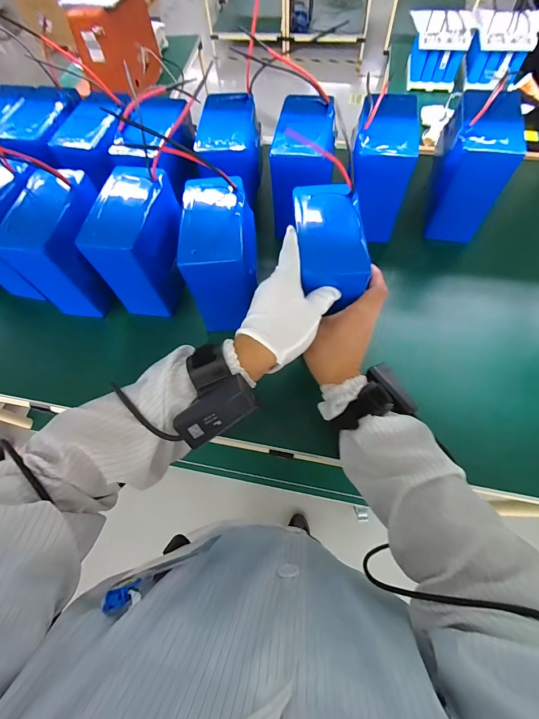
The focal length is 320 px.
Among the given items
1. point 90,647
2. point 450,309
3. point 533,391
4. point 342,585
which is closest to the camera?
point 90,647

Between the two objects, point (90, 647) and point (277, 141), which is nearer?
point (90, 647)

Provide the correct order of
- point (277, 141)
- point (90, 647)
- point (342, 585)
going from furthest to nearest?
1. point (277, 141)
2. point (342, 585)
3. point (90, 647)

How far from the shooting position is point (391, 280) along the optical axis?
0.582m

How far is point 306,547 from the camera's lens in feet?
1.205

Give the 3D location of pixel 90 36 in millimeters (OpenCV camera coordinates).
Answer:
(-610, -1102, 1095)

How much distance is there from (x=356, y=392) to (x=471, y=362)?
31.9cm

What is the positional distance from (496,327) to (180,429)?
51.1 cm

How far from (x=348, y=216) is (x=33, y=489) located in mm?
406

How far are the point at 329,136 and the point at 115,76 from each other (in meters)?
1.305

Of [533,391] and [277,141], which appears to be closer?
[277,141]

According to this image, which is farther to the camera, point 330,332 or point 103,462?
point 330,332

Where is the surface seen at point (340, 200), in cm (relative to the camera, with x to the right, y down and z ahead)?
(8.3, -18.6, 37.4)

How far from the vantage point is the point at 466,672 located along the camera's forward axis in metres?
0.204

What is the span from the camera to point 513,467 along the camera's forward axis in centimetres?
47.4

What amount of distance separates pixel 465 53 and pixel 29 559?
183.4 cm

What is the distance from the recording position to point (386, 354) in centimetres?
62.1

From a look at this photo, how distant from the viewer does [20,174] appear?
424mm

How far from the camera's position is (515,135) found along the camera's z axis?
1.320 feet

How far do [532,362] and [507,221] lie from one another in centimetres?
23.0

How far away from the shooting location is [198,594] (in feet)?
0.843

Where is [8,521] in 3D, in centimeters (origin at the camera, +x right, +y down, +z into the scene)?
(-17.2, 10.6, 21.1)

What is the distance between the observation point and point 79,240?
369 mm
